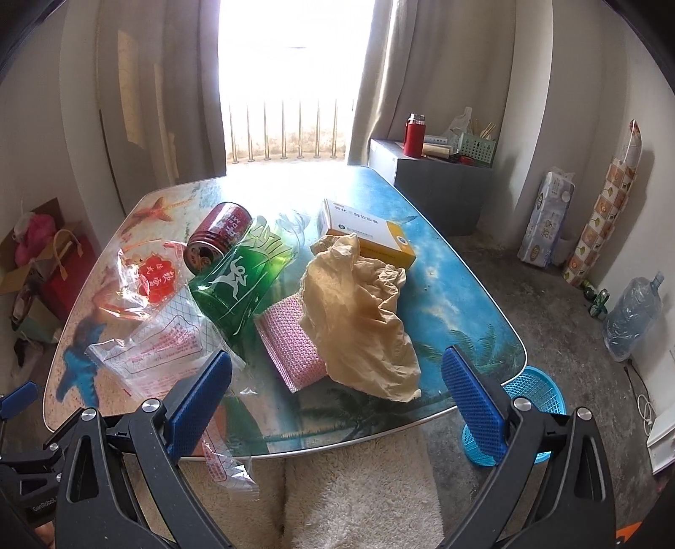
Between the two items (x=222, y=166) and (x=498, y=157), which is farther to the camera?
(x=498, y=157)

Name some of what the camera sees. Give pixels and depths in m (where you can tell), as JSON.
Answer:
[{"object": "clear printed bag", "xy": [156, 355]}, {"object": "yellow box", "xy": [367, 230], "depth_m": 0.290}, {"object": "green bottle", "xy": [245, 283], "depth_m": 0.220}, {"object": "red can", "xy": [217, 241], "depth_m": 0.261}, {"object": "blue basket", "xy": [536, 391], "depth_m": 0.477}, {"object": "crumpled tan bag", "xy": [363, 321], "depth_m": 0.208}]

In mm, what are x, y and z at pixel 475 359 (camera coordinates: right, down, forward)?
(146, 82, 231)

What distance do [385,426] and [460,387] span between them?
0.408 feet

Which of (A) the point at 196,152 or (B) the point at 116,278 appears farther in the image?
(A) the point at 196,152

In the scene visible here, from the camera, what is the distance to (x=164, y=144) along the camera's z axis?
2.849ft

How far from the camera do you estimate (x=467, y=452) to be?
1.670 ft

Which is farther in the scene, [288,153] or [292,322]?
[288,153]

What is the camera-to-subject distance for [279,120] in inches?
73.27

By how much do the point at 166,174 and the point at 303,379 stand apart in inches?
48.18

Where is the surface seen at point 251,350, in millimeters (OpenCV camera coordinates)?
(-79, 67, 233)

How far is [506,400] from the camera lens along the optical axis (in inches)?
2.63

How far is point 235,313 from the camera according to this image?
7.91 inches

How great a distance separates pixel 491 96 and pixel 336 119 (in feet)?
4.423

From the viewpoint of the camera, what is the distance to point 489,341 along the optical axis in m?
0.248

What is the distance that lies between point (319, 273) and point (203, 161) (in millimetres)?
1136

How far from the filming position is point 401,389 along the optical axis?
0.187 meters

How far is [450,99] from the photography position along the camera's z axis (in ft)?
3.232
